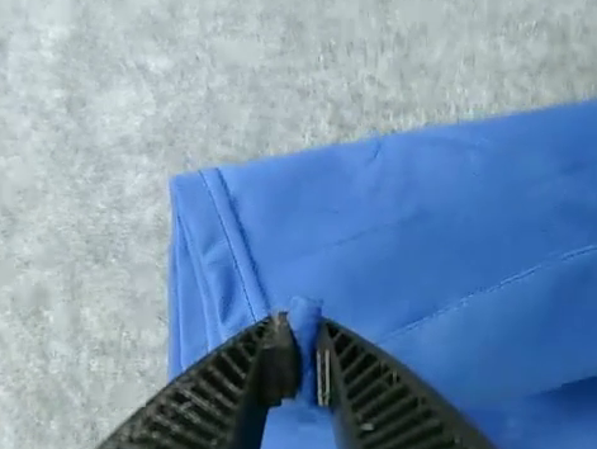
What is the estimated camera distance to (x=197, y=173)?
0.715 ft

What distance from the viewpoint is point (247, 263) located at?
0.648 feet

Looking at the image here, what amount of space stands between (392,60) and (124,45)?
4.17 inches

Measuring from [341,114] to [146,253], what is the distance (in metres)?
0.092

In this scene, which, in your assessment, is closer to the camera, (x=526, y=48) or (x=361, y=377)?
(x=361, y=377)

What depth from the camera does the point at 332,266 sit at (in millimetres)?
196

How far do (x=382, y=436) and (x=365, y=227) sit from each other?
115 millimetres

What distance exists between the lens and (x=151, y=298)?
8.56 inches

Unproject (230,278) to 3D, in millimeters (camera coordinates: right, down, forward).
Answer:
(-23, 18, 197)

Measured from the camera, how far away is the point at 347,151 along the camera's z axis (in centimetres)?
21.1

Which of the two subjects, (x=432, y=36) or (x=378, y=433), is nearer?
(x=378, y=433)

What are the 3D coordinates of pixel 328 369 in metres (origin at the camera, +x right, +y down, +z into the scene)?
(0.006, 0.029, 0.116)

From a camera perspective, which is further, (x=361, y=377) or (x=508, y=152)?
(x=508, y=152)

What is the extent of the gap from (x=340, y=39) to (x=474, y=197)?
0.084m

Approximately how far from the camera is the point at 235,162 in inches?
8.85

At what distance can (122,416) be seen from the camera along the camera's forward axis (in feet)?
0.695

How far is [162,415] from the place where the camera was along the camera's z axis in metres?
0.095

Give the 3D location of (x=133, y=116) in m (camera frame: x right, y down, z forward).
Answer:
(-0.064, -0.042, 0.229)

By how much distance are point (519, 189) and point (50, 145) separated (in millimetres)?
176

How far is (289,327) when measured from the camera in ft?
0.414
